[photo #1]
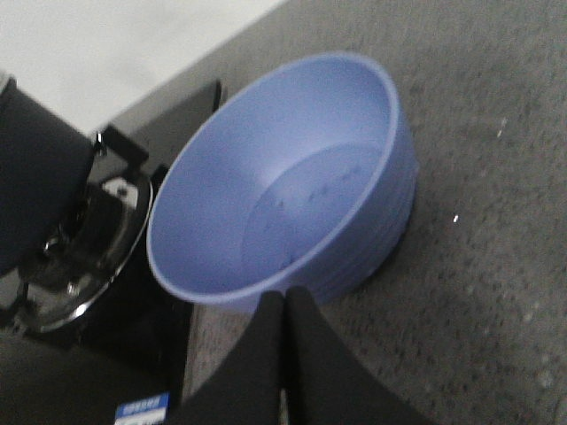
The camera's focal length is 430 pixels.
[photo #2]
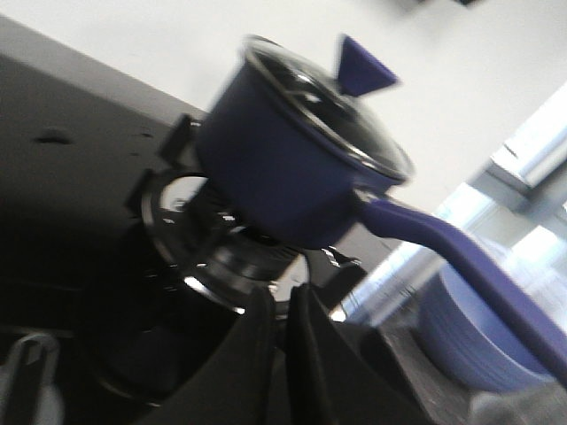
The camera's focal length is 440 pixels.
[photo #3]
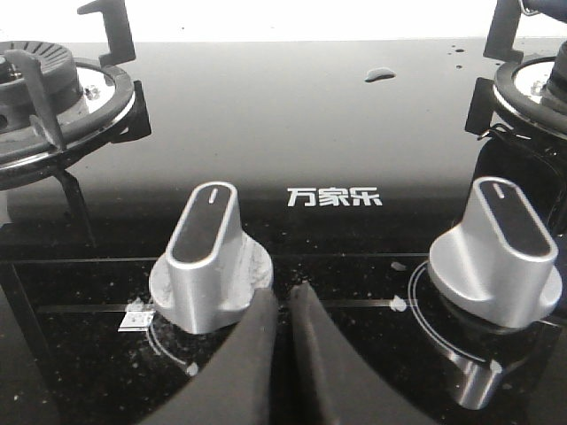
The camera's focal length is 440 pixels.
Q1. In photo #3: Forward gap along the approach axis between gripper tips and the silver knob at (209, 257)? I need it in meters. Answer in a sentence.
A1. Along the gripper's pointing direction, the silver knob at (209, 257) lies ahead of the fingertips by 0.016 metres.

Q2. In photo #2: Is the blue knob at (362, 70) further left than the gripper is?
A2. No

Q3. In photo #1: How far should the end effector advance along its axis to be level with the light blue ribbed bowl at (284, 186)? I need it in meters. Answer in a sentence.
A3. For the fingertips to be even with the light blue ribbed bowl at (284, 186), the arm must advance 0.161 metres.

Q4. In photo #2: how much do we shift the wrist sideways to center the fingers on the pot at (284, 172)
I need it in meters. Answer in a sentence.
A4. The lateral shift required before the jaws line up with the pot at (284, 172) is 0.003 metres to the right.

